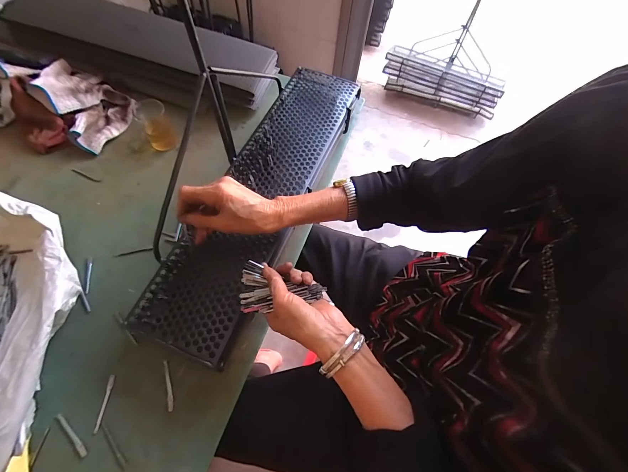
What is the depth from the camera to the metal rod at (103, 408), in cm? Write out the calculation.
Opposite edges: (113, 374), (95, 434)
Physical size parallel to the image plane ≈ 8.5 cm
Size in pixels = √((113 - 95)² + (434 - 374)²) = 63 px
Focal length ≈ 280 px
Distance from the camera = focal length × physical size / size in pixels = 280 × 8.5 / 63 = 37.8 cm
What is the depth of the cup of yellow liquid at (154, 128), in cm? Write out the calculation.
Opposite edges: (144, 99), (169, 150)
Physical size parallel to the image plane ≈ 11.6 cm
Size in pixels = √((169 - 144)² + (150 - 99)²) = 57 px
Distance from the camera = focal length × physical size / size in pixels = 280 × 11.6 / 57 = 57.0 cm
